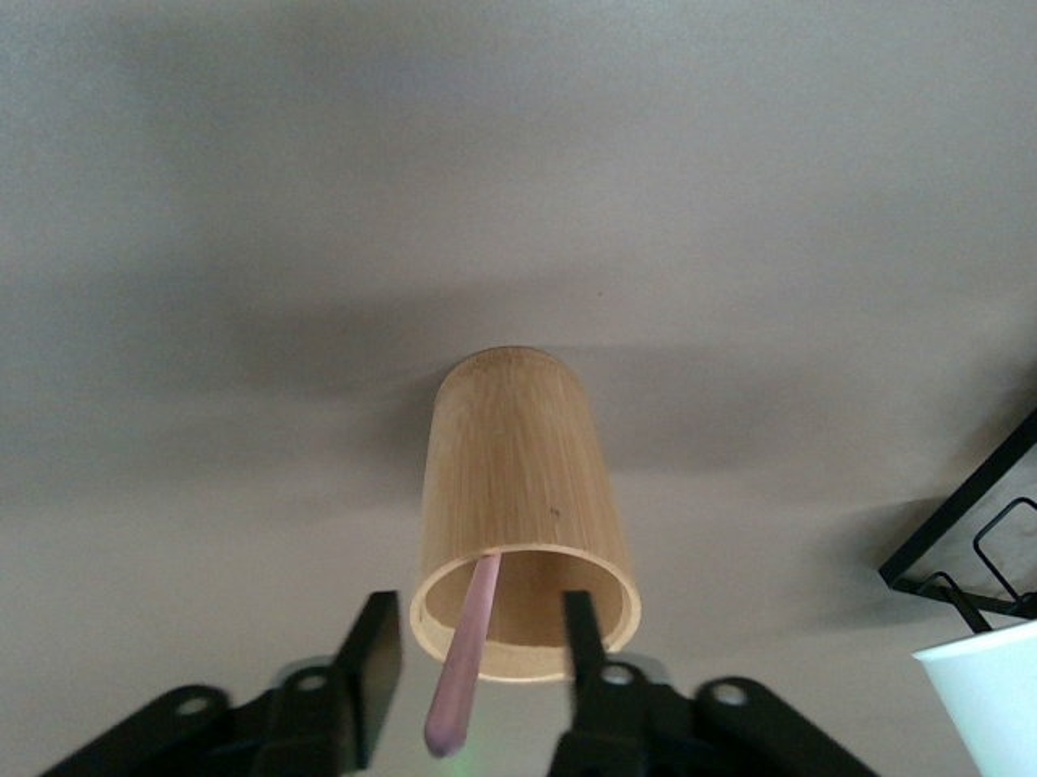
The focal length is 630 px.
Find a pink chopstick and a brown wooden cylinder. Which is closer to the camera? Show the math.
Pink chopstick: at (460, 664), depth ≈ 15.9 cm
Brown wooden cylinder: at (514, 476), depth ≈ 23.8 cm
Depths: 15.9 < 23.8
Answer: pink chopstick
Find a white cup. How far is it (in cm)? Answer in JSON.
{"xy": [987, 704], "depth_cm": 29.8}
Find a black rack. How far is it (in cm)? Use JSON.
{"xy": [969, 496], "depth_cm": 36.8}
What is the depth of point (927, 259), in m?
0.287
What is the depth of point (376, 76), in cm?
23.2
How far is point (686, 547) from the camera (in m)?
0.392
